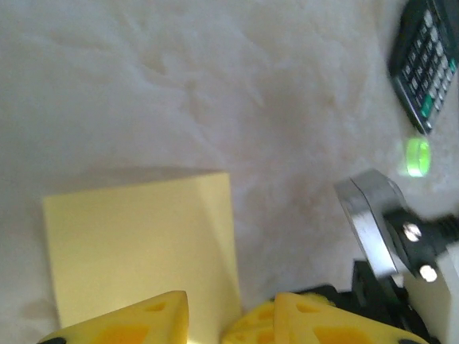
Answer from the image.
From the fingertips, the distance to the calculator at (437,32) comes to 15.7 in.
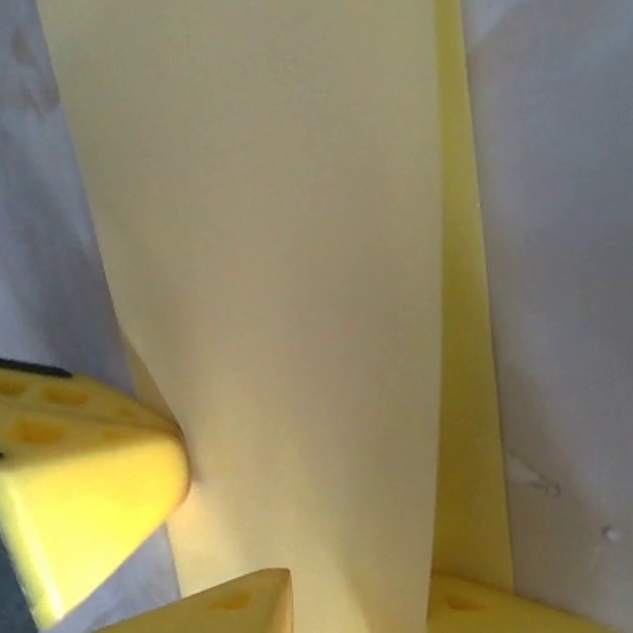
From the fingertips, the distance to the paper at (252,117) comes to 2.9 in.
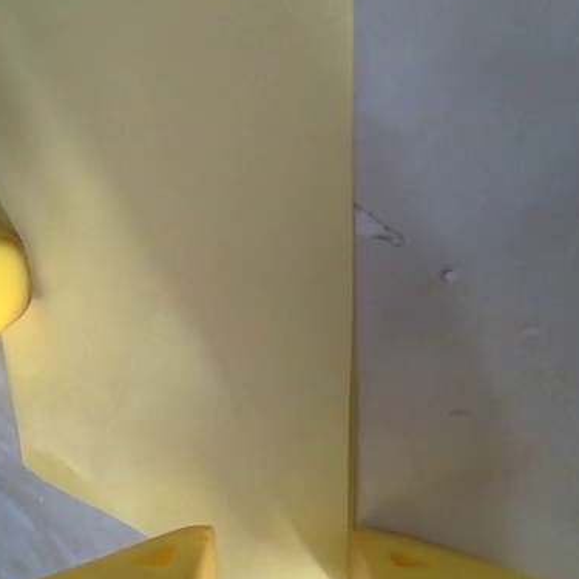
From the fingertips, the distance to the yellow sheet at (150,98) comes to 2.9 in.
